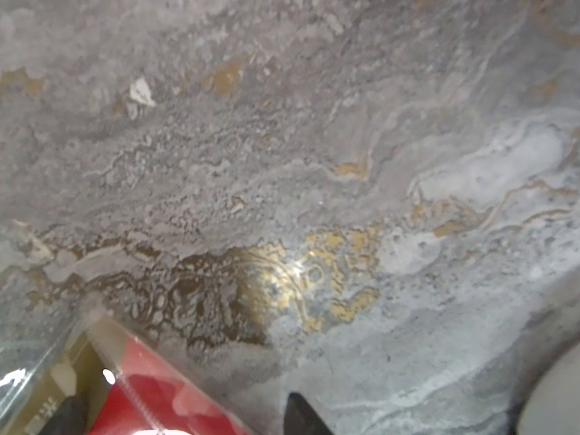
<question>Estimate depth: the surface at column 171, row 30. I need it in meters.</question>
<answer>0.08</answer>
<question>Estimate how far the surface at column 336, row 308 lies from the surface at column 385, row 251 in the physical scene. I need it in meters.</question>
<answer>0.02</answer>
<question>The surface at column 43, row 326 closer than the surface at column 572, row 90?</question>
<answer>yes</answer>
